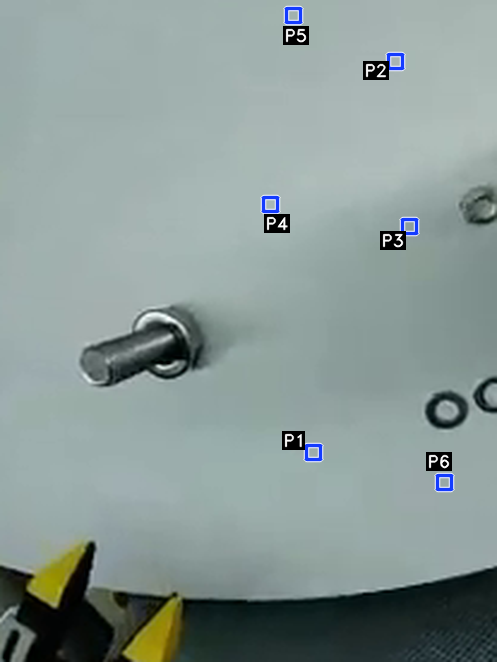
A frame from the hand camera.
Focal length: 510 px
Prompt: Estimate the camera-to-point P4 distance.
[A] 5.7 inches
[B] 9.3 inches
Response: [B]

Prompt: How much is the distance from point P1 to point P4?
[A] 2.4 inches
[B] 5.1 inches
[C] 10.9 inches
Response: [B]

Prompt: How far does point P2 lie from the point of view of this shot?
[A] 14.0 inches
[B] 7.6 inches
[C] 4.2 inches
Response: [B]

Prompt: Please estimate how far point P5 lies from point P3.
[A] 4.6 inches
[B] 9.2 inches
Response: [A]

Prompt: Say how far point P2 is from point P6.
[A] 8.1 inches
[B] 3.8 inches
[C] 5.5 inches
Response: [A]

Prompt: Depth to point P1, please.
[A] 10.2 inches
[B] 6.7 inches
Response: [A]

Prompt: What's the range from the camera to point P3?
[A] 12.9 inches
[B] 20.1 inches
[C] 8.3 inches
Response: [C]

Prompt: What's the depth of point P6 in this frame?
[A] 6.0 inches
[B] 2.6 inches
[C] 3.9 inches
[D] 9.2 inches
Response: [D]

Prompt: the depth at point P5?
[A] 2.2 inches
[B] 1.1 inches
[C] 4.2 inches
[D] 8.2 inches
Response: [D]

